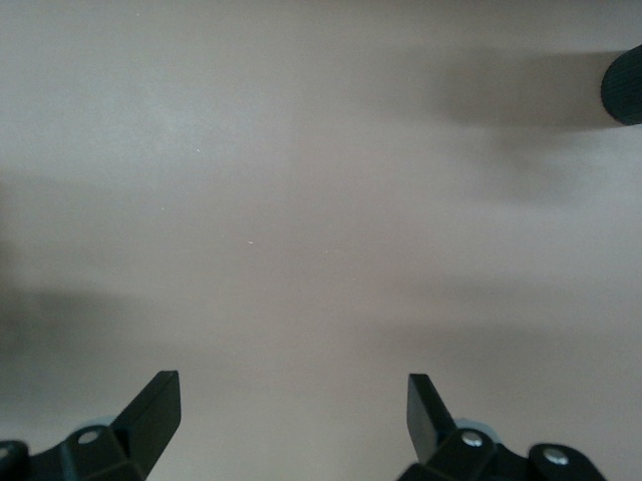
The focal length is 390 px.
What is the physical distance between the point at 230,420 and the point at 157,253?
275mm

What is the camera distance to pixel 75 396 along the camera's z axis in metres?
0.586

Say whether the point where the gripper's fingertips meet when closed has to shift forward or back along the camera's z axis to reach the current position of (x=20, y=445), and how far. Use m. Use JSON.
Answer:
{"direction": "back", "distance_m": 0.042}

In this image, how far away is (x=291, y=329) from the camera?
1.847ft

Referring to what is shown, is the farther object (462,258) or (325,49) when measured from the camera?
(462,258)

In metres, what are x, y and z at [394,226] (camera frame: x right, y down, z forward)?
(0.099, -0.021, 0.539)

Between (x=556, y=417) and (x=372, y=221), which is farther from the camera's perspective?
(x=556, y=417)

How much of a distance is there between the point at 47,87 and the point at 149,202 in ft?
0.668

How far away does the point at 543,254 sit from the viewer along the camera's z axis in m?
0.540

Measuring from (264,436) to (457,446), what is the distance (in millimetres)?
559

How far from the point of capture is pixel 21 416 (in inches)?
23.32

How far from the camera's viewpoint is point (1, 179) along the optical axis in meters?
0.540

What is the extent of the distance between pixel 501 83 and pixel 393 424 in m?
0.507

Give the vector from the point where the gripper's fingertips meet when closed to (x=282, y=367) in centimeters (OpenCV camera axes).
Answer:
(-5.0, 12.5, 40.8)

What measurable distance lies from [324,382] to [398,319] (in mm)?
145

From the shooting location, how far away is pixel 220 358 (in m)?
0.572

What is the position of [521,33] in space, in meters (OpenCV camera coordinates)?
(0.257, -0.272, 0.500)

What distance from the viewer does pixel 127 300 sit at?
562 millimetres

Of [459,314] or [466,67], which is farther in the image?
[459,314]

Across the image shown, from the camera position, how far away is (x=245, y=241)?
0.546 m

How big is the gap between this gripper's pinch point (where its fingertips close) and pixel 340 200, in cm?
39.0

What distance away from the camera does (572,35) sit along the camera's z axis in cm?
49.9

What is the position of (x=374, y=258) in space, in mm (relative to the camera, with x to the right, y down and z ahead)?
(72, 22, 545)

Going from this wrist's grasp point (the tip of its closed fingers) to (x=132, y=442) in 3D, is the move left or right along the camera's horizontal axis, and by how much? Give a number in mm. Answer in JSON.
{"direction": "left", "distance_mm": 46}

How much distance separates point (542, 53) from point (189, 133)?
0.480 m
